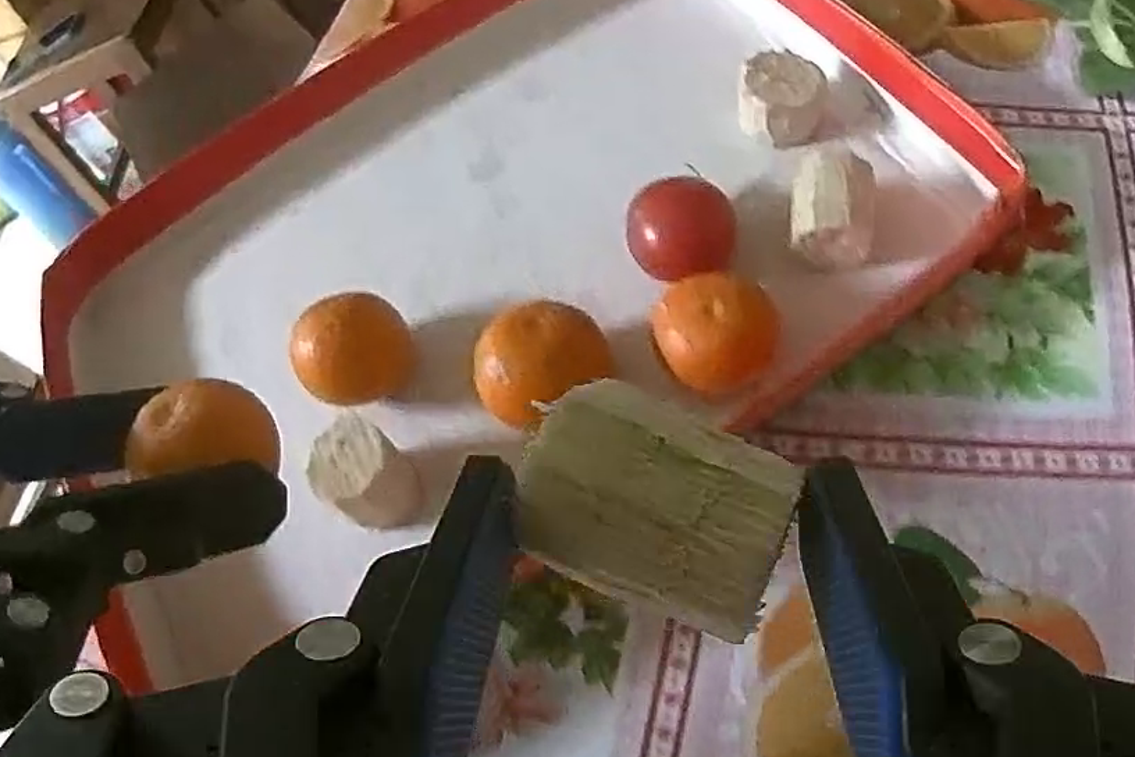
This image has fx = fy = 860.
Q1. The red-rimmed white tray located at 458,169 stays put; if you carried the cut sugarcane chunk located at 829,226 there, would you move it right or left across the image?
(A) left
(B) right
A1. A

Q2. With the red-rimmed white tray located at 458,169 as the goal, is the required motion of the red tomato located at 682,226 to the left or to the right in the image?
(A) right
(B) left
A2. B

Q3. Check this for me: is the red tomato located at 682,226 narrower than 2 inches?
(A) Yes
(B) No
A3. A

